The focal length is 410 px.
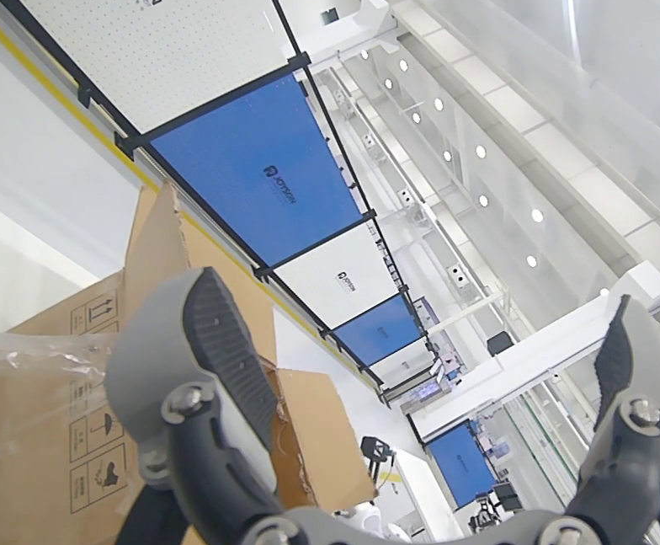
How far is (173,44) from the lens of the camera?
228.3 centimetres

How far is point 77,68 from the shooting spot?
7.384ft

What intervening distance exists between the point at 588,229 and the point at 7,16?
783.9cm

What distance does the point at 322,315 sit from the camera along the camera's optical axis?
15.344 feet

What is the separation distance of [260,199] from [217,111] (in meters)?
0.751

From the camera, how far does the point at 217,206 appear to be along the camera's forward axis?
315.4cm

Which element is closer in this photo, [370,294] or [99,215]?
[99,215]

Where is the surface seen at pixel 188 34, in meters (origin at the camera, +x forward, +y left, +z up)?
(2.260, 0.731, 1.234)

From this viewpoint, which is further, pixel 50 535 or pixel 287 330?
pixel 287 330

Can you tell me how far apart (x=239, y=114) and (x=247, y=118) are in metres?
0.058

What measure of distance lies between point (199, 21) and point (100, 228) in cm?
116.9

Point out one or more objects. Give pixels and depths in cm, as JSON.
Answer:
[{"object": "box", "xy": [44, 441], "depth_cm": 34.6}]

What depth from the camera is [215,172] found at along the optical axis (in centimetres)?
294.3

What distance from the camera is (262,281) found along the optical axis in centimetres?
389.2

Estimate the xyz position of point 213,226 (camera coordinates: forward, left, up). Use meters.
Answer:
(3.291, 0.864, 0.349)

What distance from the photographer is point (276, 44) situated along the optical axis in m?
2.409

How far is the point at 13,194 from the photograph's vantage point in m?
1.591

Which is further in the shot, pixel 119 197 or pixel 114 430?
pixel 119 197
